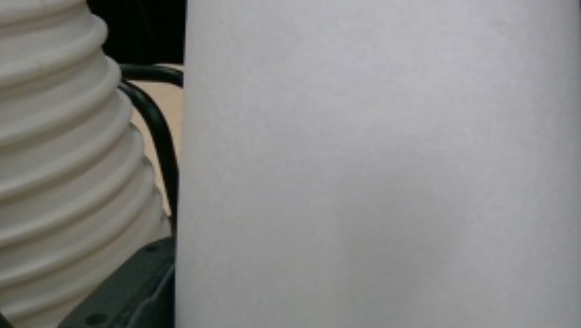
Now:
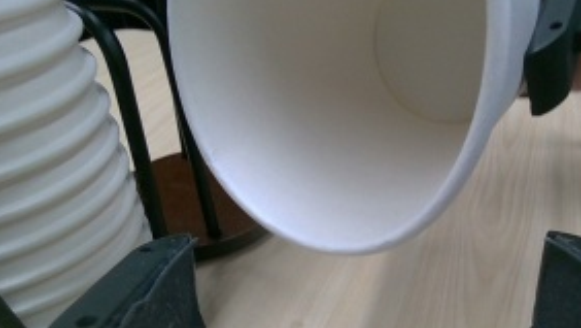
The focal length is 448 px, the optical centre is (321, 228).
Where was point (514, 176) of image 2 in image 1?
hidden
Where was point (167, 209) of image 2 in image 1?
hidden
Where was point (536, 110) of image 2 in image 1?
moved
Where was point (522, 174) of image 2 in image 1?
hidden
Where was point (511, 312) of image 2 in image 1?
out of view
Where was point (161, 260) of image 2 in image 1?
on the gripper
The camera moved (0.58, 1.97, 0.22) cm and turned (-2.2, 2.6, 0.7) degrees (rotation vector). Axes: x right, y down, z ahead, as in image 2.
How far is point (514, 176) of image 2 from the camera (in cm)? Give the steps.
Same point in image 1: hidden, so can't triangulate
Depth by eye ≈ 31.0 cm
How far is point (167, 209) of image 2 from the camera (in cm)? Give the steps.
Same point in image 1: hidden, so can't triangulate
Depth by eye ≈ 25.7 cm
